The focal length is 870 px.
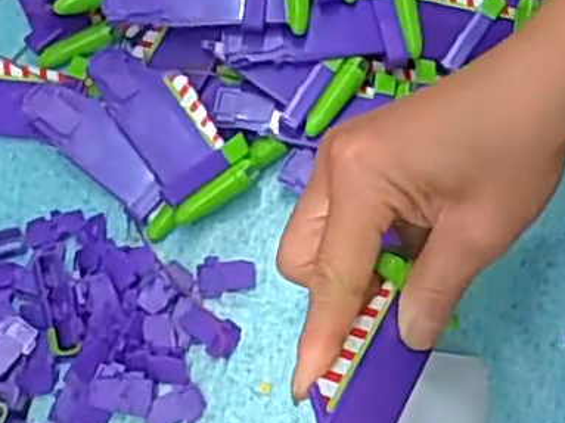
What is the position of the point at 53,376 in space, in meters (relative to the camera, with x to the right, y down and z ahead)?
(-0.099, 0.072, 0.391)

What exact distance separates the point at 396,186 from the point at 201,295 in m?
0.15

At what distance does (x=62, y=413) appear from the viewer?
1.276 feet

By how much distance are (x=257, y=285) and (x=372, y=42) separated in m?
0.12

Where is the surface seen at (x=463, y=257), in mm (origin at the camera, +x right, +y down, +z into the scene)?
(61, 15, 288)

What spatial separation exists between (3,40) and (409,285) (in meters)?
0.26

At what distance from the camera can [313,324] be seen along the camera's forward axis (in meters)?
0.29

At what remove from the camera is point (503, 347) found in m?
0.39

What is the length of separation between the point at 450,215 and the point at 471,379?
128mm

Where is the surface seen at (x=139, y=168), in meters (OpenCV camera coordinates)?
(-0.065, -0.020, 0.406)

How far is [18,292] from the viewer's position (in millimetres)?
398

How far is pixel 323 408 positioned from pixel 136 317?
0.419 feet

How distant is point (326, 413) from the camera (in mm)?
290

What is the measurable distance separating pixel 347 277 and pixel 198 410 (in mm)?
133

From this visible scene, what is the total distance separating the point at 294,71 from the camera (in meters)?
0.40

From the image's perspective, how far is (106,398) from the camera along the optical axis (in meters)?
0.38

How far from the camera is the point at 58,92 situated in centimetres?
41.3

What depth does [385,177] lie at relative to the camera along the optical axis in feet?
0.91
